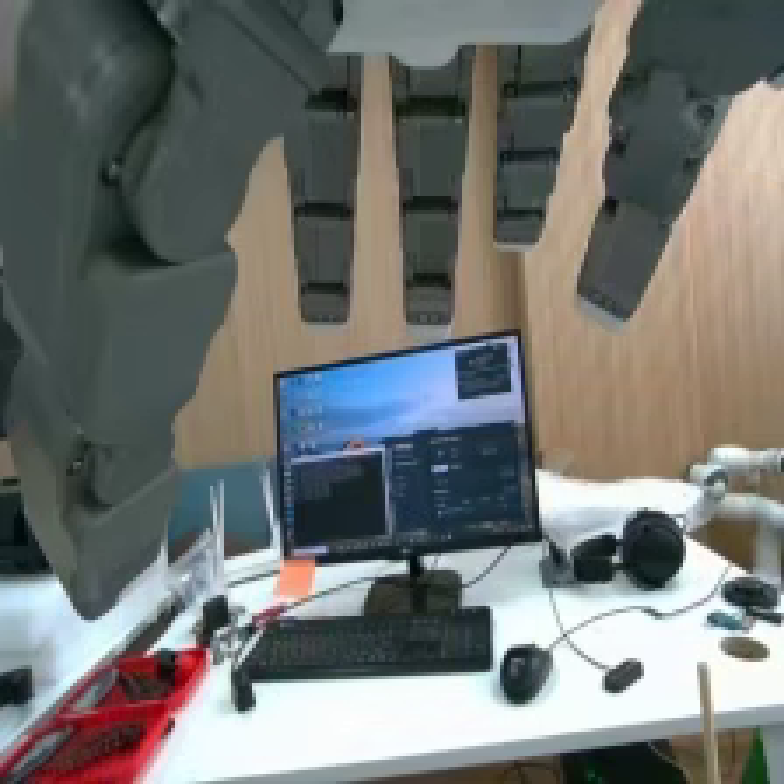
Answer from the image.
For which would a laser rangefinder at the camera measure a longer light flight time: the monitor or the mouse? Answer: the monitor
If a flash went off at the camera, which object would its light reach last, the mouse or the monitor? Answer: the monitor
